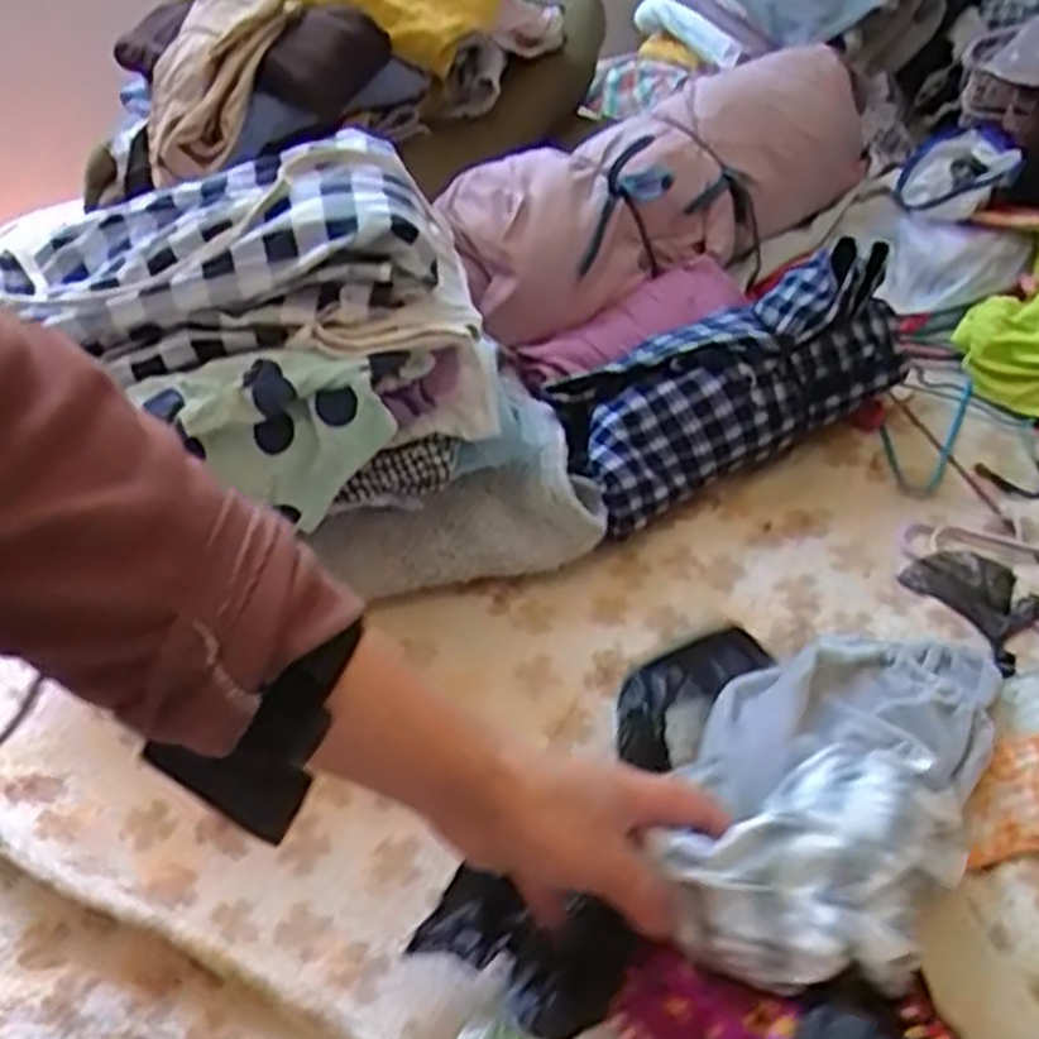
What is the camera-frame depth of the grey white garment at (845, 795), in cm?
51.1
